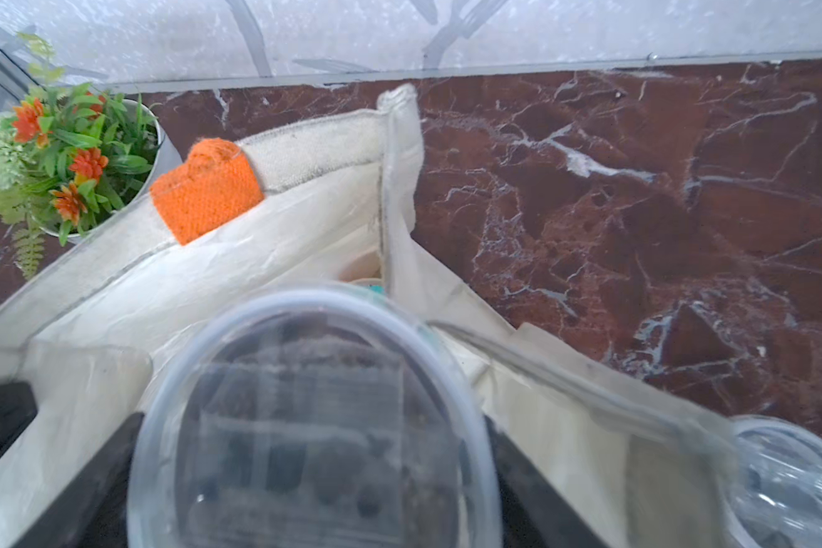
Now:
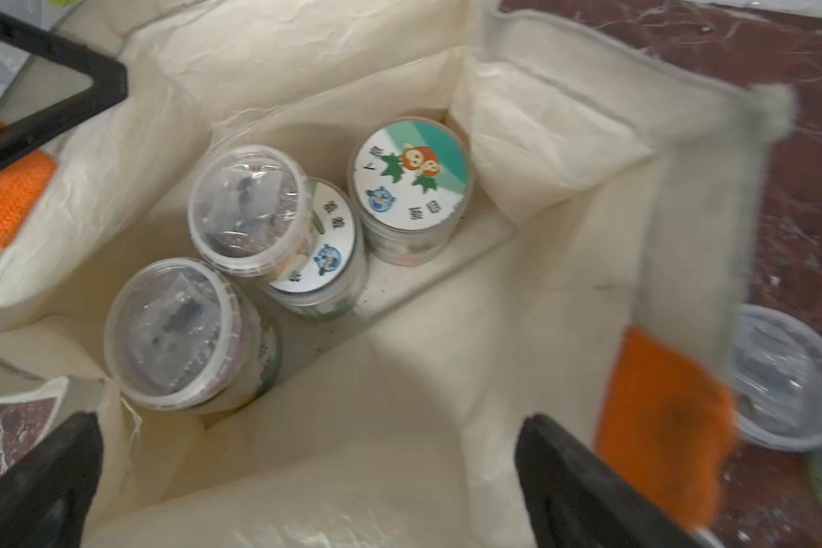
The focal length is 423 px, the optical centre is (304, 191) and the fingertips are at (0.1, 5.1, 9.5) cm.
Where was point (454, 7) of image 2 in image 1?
[374, 209]
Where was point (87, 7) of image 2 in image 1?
out of view
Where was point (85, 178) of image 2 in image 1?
[4, 523]
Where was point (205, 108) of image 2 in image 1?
[139, 346]
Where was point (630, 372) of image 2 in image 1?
out of view
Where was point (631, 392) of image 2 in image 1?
out of view
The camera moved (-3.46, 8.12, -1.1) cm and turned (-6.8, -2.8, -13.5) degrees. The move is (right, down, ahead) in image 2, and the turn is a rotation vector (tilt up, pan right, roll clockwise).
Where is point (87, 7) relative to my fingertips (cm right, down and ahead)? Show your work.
Match in image 1: out of view, so can't triangulate
Estimated depth ≈ 17.8 cm
Right of the camera ≈ -9.2 cm
Down from the camera ≈ -7.2 cm
Offset = (right, down, depth) - fingertips = (-9.2, -7.2, 17.8) - (0.1, 5.1, 9.5) = (-9.3, -12.3, 8.3) cm
If I closed now, would that point be between the fingertips? no
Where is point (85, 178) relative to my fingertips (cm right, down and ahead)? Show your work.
Match in image 1: (4, 523)
Lens distortion: small, but non-square pixels can throw off triangulation
Estimated depth ≈ 19.7 cm
Right of the camera = (x - centre x) × depth / focal length = (85 - 304) × 19.7 / 423 = -10.2 cm
Down from the camera = (y - centre y) × depth / focal length = (178 - 191) × 19.7 / 423 = -0.6 cm
Offset = (right, down, depth) - fingertips = (-10.2, -0.6, 19.7) - (0.1, 5.1, 9.5) = (-10.3, -5.7, 10.2) cm
If I closed now, would that point be between the fingertips? no
